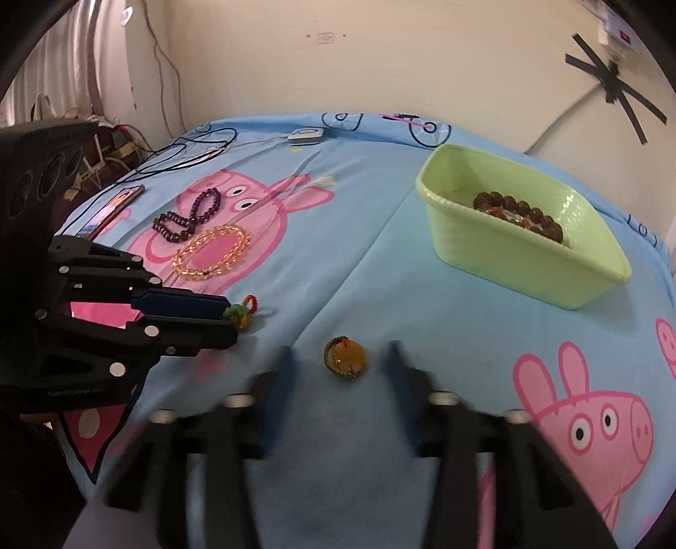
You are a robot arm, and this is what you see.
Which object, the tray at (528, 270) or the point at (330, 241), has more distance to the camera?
the point at (330, 241)
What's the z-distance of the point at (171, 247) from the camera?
20.2 centimeters
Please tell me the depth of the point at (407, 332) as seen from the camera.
13.6 centimeters
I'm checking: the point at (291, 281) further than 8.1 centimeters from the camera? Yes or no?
yes
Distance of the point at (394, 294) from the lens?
15.5 centimeters
